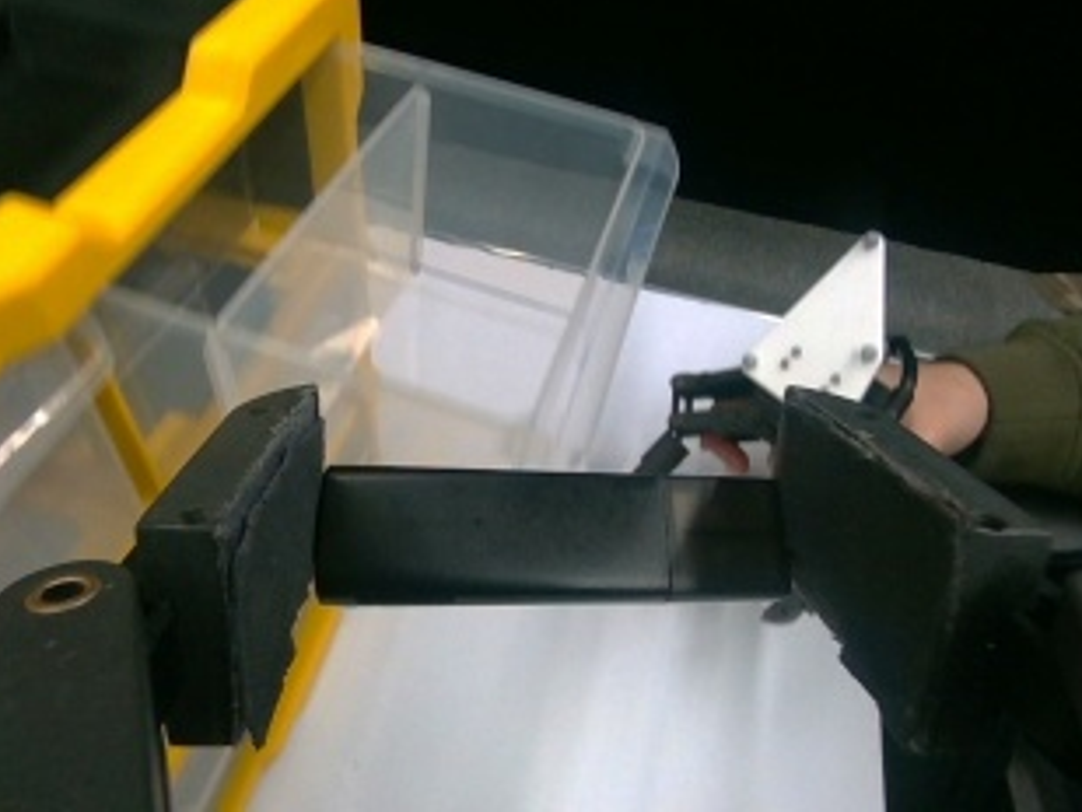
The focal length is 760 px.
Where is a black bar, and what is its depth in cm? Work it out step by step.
Pixel: (435, 537)
Endpoints: (316, 535), (779, 535)
Span in pixels = 779 - 316 = 463 px
True span: about 5.1 cm
Depth = focal length * true span / span in pixels = 760 * 5.1 / 463 = 8.4 cm
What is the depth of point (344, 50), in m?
0.23
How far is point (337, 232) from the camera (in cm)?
19.6
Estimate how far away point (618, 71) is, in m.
1.32
